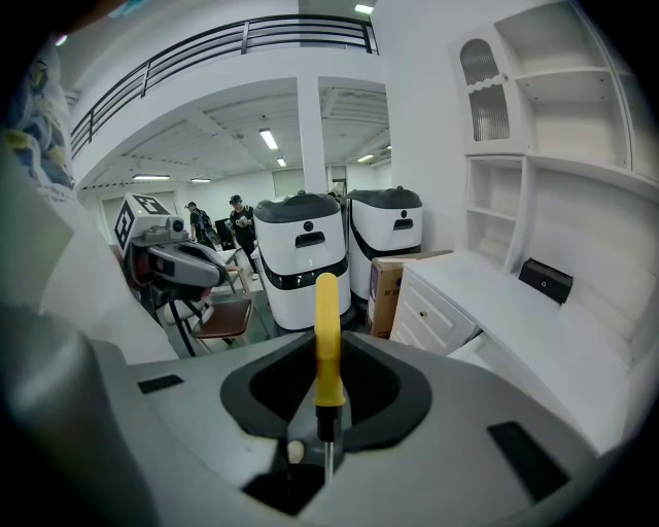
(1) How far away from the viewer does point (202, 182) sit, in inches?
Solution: 153.8
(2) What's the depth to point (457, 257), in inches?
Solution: 25.6
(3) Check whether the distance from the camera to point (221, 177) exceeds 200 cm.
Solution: Yes
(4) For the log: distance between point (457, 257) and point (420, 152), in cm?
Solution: 95.1
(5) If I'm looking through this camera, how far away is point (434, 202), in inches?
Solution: 40.8
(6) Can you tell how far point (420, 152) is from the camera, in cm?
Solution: 101.9
